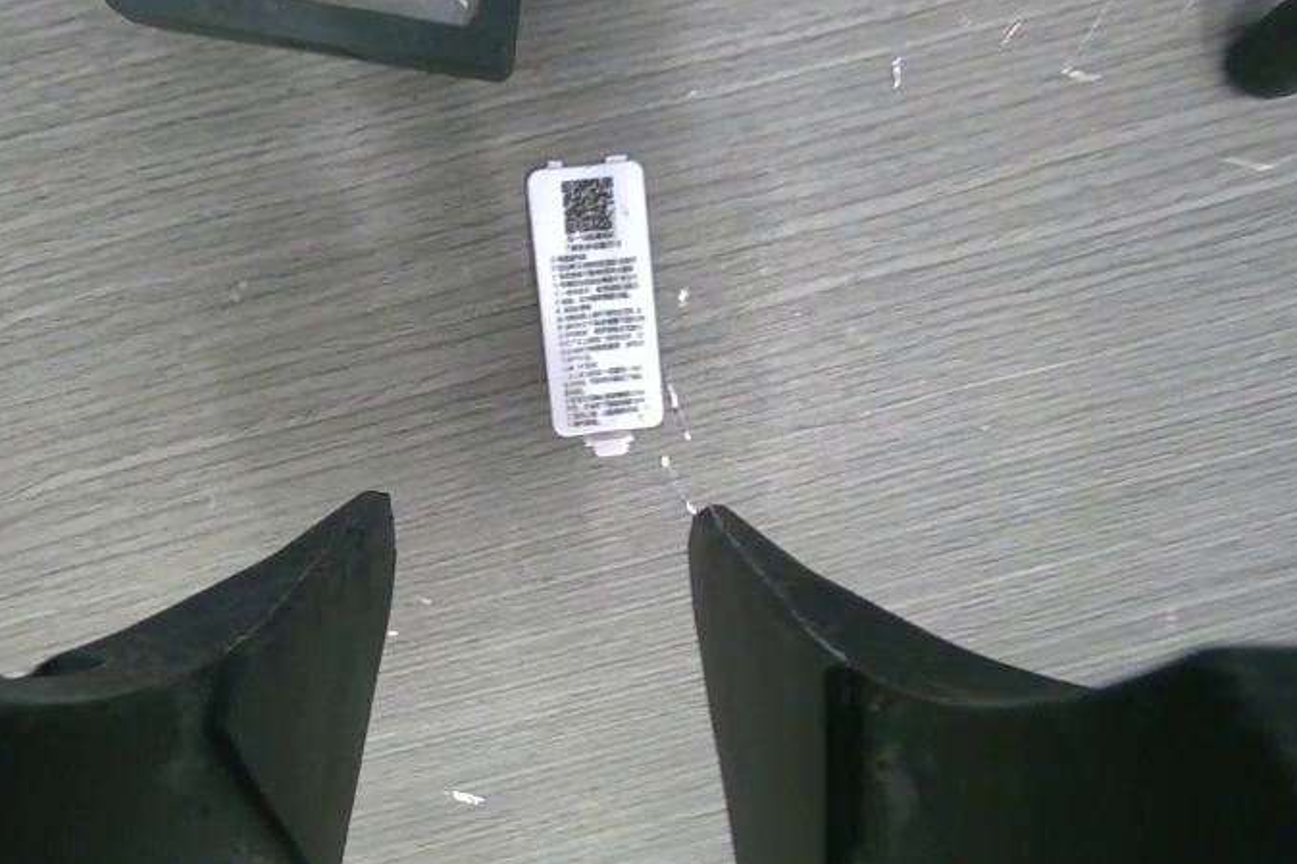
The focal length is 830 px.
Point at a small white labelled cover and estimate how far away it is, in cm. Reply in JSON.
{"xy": [595, 328], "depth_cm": 18.1}
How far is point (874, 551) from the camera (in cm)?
20.4
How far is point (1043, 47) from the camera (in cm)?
17.3
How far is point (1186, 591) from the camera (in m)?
0.217
